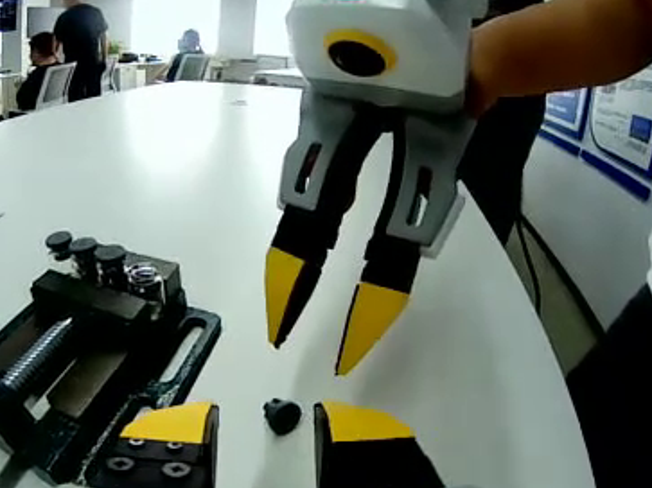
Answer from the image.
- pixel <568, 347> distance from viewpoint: 58.3 in
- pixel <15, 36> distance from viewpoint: 120.1 in
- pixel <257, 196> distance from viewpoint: 17.8 in
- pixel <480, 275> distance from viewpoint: 14.1 in
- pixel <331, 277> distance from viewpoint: 12.6 in
